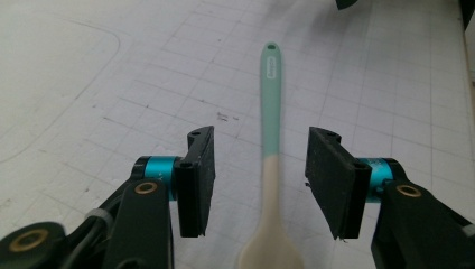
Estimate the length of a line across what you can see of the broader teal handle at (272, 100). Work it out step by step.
True size ≈ 1.4 cm
Edge pixels: (261, 100), (280, 100)
Size in the image = 280 − 261 = 19 px
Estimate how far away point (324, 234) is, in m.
0.127
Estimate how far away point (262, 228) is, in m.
0.130
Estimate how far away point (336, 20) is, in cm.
22.6
